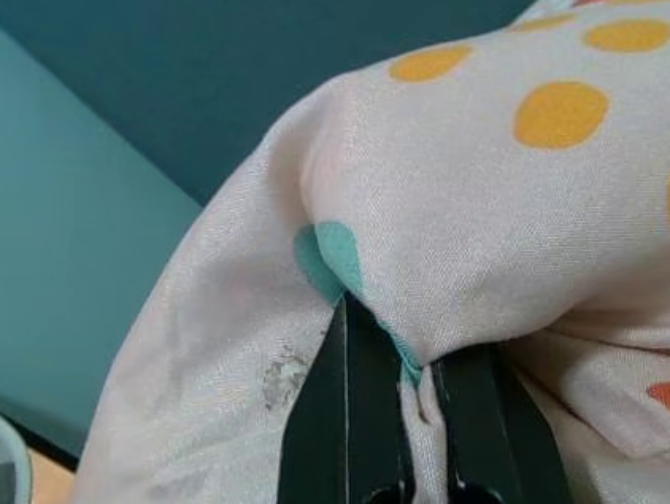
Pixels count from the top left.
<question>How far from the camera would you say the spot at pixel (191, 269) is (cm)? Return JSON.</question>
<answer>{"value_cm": 12.1}</answer>
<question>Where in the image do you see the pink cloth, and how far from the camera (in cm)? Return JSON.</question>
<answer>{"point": [585, 194], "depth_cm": 7.6}</answer>
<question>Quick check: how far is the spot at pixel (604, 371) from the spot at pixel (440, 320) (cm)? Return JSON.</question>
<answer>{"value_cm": 2.7}</answer>
